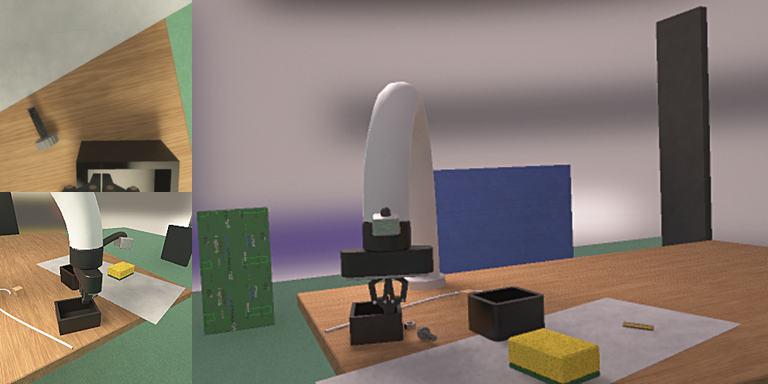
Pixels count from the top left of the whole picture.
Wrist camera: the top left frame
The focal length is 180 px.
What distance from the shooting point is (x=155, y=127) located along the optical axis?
6.65 inches

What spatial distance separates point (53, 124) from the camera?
0.170 m

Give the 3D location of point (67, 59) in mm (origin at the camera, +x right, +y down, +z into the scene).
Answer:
(-25, -32, 160)

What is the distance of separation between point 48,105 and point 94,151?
5.9cm

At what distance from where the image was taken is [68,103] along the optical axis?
0.548 ft

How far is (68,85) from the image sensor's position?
165 millimetres

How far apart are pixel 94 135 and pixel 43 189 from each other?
0.075 metres

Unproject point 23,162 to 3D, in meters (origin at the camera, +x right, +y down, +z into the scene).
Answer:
(-0.070, 0.064, 0.176)

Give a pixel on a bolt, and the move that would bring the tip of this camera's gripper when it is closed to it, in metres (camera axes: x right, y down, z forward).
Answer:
(45,136), offset (-0.049, -0.032, 0.019)

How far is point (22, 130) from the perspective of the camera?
0.562ft

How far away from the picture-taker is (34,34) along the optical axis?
0.158 m

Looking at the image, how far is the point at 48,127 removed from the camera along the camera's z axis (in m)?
0.171

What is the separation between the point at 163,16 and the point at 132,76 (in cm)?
5.7

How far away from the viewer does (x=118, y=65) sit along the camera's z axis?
0.161 meters
